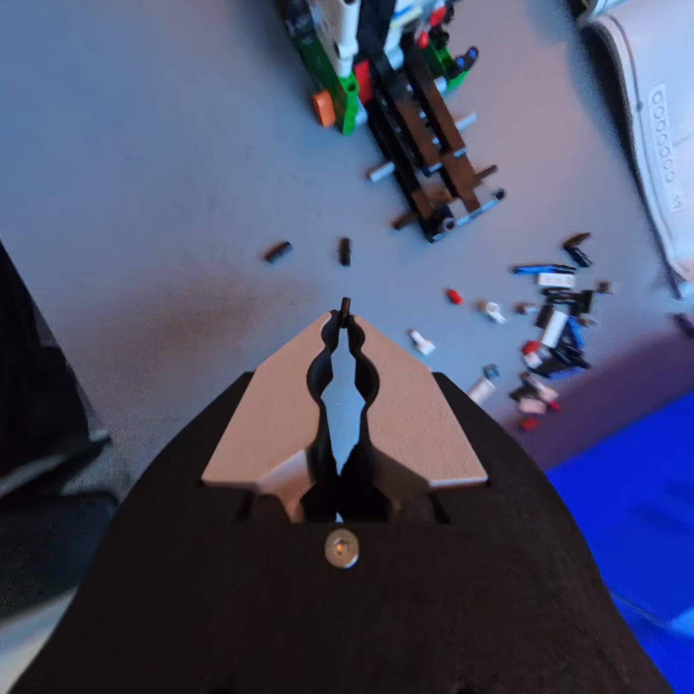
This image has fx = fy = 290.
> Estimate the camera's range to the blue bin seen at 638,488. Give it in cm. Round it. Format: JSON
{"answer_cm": 17}
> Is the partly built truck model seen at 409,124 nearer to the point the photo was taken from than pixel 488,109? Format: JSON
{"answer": true}
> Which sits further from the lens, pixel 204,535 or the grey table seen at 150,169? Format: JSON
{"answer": "grey table seen at 150,169"}
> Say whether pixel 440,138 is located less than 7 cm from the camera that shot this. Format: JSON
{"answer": false}
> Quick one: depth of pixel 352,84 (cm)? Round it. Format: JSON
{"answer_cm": 14}
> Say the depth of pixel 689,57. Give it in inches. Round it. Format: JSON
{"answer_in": 7}
